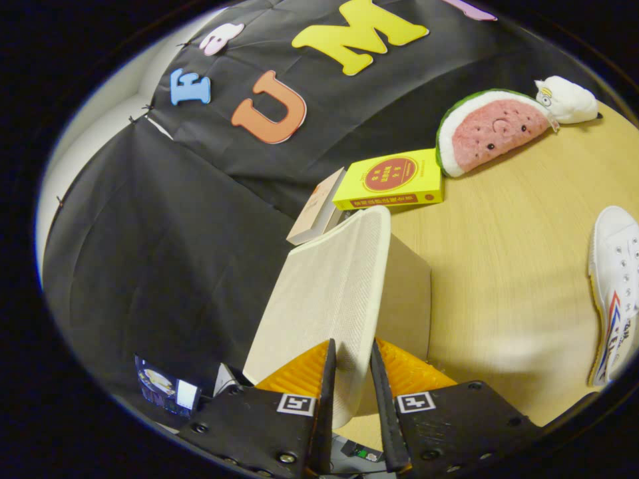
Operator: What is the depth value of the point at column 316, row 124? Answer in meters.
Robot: 0.699 m.
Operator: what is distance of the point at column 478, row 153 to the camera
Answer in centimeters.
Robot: 28.1 cm.
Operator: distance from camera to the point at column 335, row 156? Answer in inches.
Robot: 30.9 in.
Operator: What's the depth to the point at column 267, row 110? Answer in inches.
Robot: 28.0 in.
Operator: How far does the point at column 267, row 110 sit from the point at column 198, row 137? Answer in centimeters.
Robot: 54.0 cm.
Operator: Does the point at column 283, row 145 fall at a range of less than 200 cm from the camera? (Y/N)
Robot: Y.
